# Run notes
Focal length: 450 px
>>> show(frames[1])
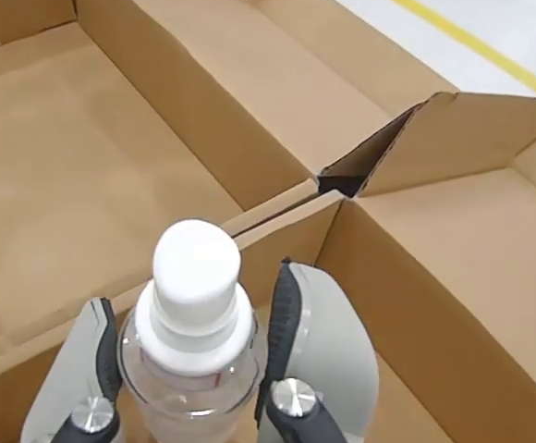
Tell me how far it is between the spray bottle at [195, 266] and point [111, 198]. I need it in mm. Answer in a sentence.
The direct distance between the spray bottle at [195, 266] and point [111, 198] works out to 229 mm.
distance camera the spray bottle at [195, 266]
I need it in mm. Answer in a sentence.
Looking through the camera, the spray bottle at [195, 266] is about 90 mm away.
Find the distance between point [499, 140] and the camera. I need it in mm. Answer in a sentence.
In camera coordinates, point [499, 140] has a depth of 327 mm.
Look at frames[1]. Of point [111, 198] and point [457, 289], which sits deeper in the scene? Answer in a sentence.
Depth comparison of point [111, 198] and point [457, 289]: the farther is point [111, 198].
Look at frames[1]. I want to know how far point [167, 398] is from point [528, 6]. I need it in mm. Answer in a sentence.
Measured in 3D, the distance from point [167, 398] to point [528, 6] is 2487 mm.
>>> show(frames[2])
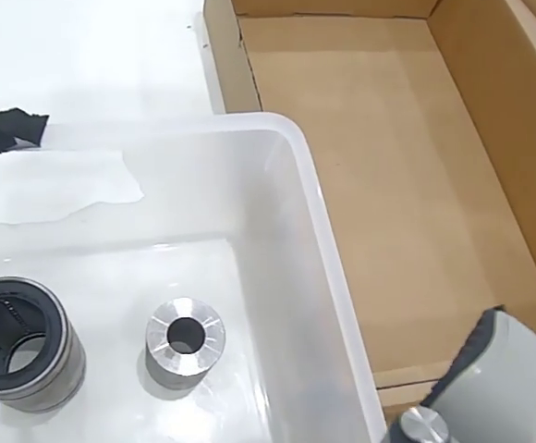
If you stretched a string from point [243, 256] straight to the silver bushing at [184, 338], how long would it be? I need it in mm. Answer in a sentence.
The actual distance between point [243, 256] and the silver bushing at [184, 338] is close to 81 mm.
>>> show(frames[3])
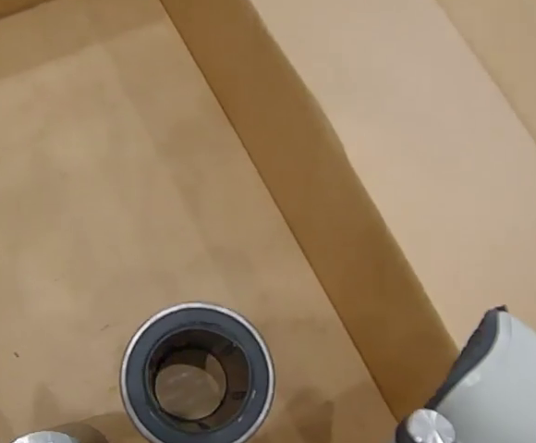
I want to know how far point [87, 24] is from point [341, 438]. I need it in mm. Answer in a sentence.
distance from point [87, 24] to point [341, 438] is roughly 266 mm
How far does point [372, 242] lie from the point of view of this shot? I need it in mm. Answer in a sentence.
From where the picture was taken, point [372, 242] is about 185 mm away.
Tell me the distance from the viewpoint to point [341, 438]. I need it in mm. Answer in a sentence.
The distance between the lens and point [341, 438] is 203 mm.
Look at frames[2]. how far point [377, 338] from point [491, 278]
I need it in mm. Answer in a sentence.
The real-world distance between point [377, 338] and point [491, 278] is approximately 102 mm.
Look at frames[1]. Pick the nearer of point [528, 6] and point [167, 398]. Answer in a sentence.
Between point [528, 6] and point [167, 398], the one that comes first in depth is point [167, 398].
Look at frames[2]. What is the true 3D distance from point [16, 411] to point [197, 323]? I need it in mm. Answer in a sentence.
The actual distance between point [16, 411] and point [197, 323] is close to 112 mm.
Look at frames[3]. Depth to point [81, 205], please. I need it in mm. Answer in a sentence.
Point [81, 205] sits 223 mm from the camera.
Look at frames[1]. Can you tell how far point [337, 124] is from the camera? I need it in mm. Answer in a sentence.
Measured from the camera, point [337, 124] is 317 mm away.
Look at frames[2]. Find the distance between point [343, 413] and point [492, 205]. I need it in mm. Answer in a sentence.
Taking depth into account, point [343, 413] and point [492, 205] are 246 mm apart.
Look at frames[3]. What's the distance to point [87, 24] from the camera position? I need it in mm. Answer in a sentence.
Relative to the camera, point [87, 24] sits at a depth of 263 mm.
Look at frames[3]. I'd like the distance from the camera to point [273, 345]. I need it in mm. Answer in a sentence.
Judging by eye, point [273, 345] is 214 mm from the camera.
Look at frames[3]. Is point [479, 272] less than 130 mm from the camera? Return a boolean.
false
